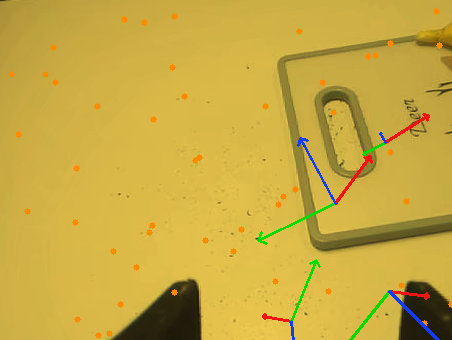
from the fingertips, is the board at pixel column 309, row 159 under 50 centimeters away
yes

